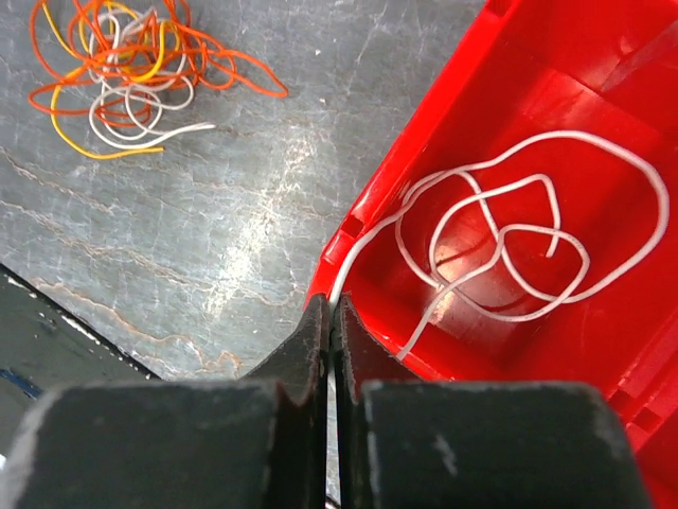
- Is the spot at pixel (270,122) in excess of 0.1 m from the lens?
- yes
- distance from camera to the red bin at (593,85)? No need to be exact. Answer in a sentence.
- From the viewpoint of this photo, the red bin at (593,85) is 0.19 m away.
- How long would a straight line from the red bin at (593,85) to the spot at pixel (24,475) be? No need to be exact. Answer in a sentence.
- The direct distance between the red bin at (593,85) and the spot at pixel (24,475) works out to 0.24 m.
